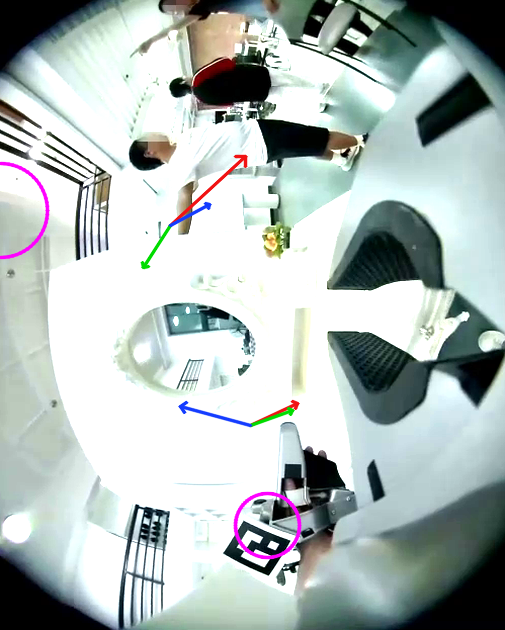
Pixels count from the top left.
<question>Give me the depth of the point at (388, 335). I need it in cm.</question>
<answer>Estimated at 22.3 centimetres.</answer>
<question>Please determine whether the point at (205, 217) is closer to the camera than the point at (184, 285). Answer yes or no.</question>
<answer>No</answer>
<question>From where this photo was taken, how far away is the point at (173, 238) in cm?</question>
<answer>Maybe 51.3 centimetres.</answer>
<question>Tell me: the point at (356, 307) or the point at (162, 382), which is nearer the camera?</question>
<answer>The point at (356, 307) is in front.</answer>
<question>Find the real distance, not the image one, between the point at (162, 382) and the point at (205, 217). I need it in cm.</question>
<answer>approx 325.5 centimetres</answer>
